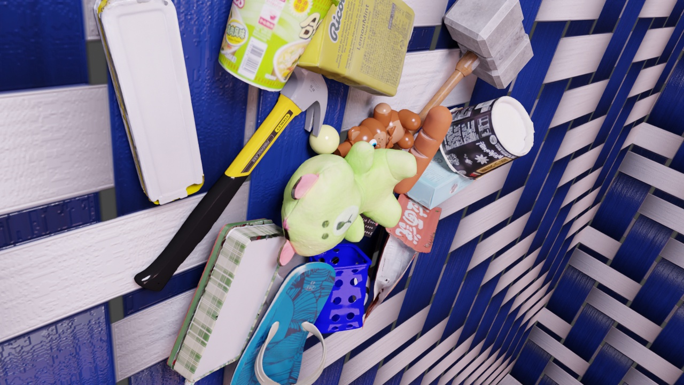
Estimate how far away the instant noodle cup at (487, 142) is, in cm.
84.9
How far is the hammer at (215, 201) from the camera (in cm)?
57.7
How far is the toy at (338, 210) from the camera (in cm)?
64.6
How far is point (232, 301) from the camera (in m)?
0.610
